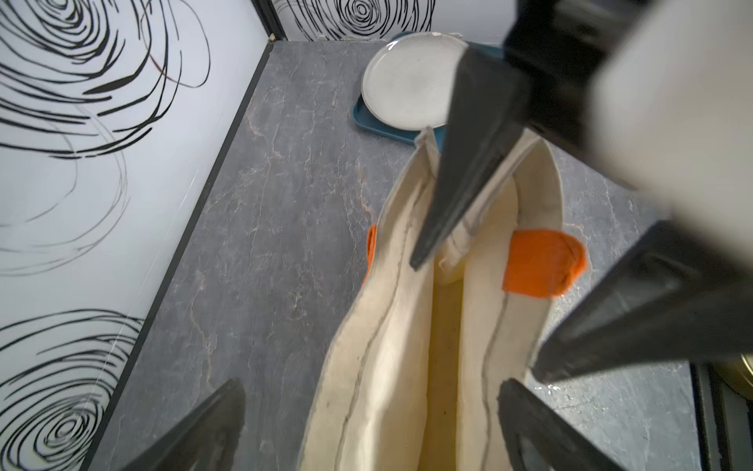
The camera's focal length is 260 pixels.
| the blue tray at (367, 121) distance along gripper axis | 44 cm |
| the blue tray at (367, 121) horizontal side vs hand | left |
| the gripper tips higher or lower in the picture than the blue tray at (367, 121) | lower |
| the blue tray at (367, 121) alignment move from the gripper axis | 1 cm left, then 5 cm up |
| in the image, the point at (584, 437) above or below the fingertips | below |
